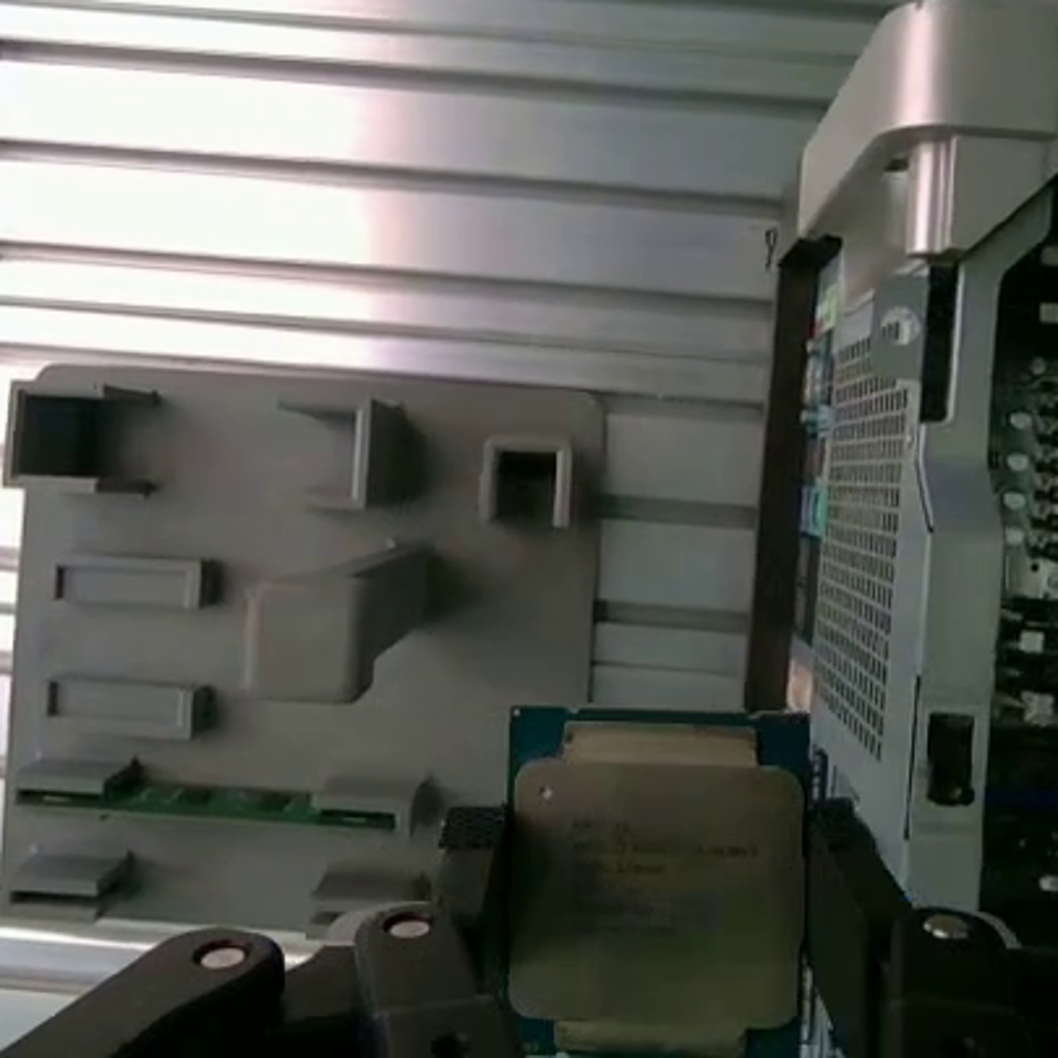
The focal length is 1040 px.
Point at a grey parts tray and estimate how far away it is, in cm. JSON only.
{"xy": [299, 589], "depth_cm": 25.2}
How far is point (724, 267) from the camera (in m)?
0.401
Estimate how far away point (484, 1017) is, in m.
0.091
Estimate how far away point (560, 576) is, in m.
0.391
